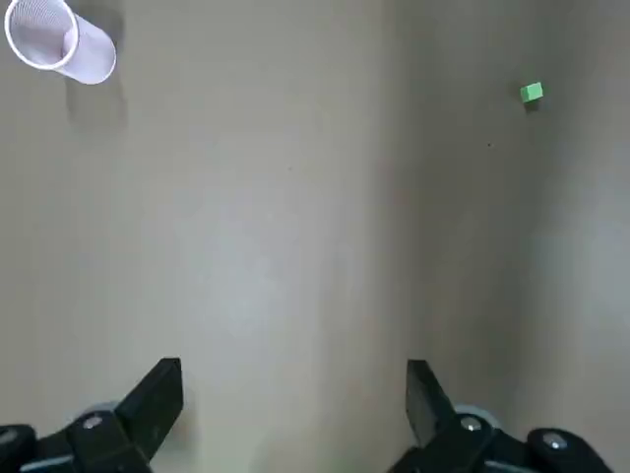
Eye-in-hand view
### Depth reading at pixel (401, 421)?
It's roughly 64.9 centimetres from the lens.

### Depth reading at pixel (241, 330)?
It's roughly 63.0 centimetres from the lens.

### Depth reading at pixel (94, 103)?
It's roughly 57.8 centimetres from the lens.

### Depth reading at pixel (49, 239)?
It's roughly 61.3 centimetres from the lens.

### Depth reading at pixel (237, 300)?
It's roughly 62.2 centimetres from the lens.

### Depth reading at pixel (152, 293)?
It's roughly 62.4 centimetres from the lens.

